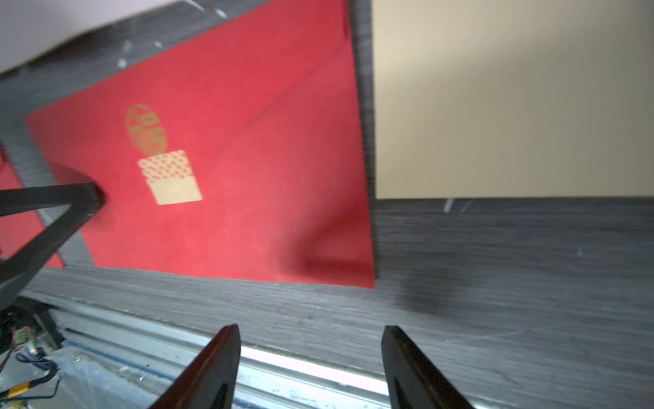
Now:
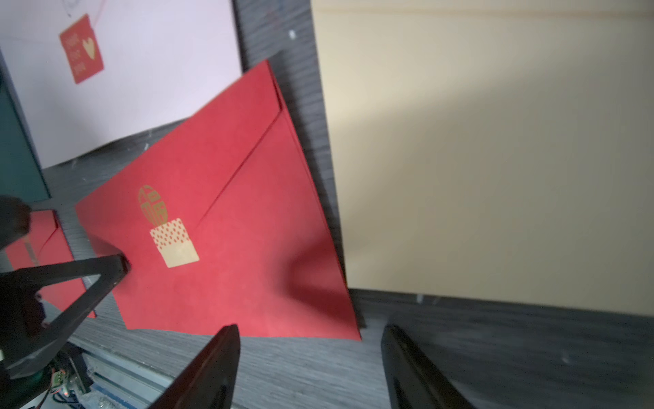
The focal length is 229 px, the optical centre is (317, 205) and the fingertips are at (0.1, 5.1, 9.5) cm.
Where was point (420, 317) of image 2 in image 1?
[445, 227]
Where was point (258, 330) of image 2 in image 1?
[264, 275]
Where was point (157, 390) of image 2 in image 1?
[144, 337]
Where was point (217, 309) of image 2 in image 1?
[218, 253]
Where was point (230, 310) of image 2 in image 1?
[233, 255]
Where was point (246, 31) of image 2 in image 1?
out of view
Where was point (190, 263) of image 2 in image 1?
[190, 202]
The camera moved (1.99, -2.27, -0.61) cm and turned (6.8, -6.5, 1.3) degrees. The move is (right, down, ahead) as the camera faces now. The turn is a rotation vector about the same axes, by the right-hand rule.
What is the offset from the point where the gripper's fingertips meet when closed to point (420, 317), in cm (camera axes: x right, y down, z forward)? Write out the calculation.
In image 1: (445, 227)
Lens distortion: small
With the camera's turn undone = (445, 227) rotated by (-6.8, 6.5, -1.3) degrees = (485, 254)
Shift in x = 485 - 420 = 65 px
Pixels from centre = 485 - 317 = 168 px
Depth = (focal length · move right - pixels from centre · move ahead) / shift = (229 · 1.99 - 168 · (-0.61)) / 65 = (455.71 - (-102.48)) / 65 = 558.19 / 65 = 8.6 cm
Right of the camera ≈ 3.9 cm
Down from the camera ≈ 3.9 cm
From the fingertips = (right, down, depth) - fingertips = (3.9, 3.9, 8.6) - (0.1, 5.1, 9.5) = (3.8, -1.2, -0.9) cm
Would closing now pinch that exact spot? maybe
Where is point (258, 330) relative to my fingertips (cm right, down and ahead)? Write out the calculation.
In image 1: (264, 275)
Lens distortion: small, but non-square pixels can throw off triangulation
Estimated depth ≈ 12.8 cm
Right of the camera ≈ -3.3 cm
Down from the camera ≈ 6.5 cm
From the fingertips = (right, down, depth) - fingertips = (-3.3, 6.5, 12.8) - (0.1, 5.1, 9.5) = (-3.4, 1.4, 3.3) cm
Would closing now pinch that exact spot? no
